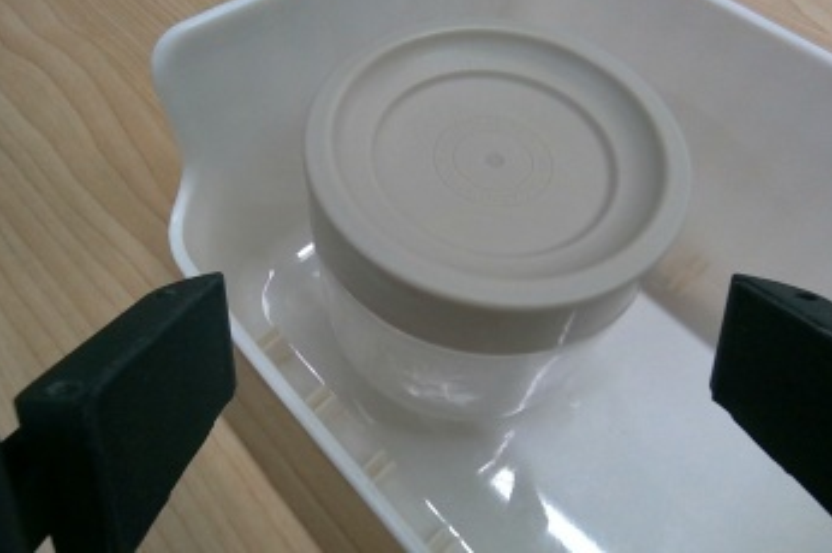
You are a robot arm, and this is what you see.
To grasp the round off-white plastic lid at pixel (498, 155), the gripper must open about 2.9 inches.
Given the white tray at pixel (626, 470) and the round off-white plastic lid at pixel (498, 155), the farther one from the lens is the white tray.
